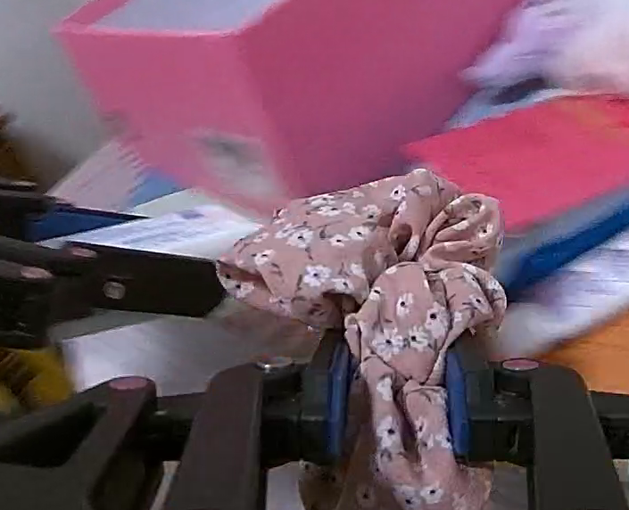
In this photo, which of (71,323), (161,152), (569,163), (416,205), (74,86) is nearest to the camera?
(416,205)

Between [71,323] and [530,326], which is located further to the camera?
[530,326]

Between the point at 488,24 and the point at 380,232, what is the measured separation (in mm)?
244

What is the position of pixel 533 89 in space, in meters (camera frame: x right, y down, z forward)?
(0.119, -0.090, 0.342)

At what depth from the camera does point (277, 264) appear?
0.14 meters

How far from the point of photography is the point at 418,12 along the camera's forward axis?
29.9cm

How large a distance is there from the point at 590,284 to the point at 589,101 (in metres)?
0.10

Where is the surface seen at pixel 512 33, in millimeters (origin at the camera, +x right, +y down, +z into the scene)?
(105, -118, 332)

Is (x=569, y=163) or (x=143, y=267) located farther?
(x=569, y=163)

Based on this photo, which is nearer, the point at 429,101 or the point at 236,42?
the point at 236,42

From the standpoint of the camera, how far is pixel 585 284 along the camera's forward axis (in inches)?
8.83

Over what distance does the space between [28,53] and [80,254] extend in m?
1.64

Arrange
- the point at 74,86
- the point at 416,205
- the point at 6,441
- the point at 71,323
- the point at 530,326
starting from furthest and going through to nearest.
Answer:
the point at 74,86 → the point at 530,326 → the point at 71,323 → the point at 416,205 → the point at 6,441

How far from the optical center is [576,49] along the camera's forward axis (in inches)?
10.77

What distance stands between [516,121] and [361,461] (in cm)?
21.5

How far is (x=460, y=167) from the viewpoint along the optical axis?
0.27 m

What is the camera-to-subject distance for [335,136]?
0.29m

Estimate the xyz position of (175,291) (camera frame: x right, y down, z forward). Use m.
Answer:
(-0.040, 0.011, 0.189)

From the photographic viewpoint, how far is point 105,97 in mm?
399

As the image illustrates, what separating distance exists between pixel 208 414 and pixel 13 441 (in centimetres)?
2.6

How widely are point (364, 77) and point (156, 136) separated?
15.1 centimetres

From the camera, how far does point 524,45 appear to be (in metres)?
0.32

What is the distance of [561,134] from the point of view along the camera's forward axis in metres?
0.27
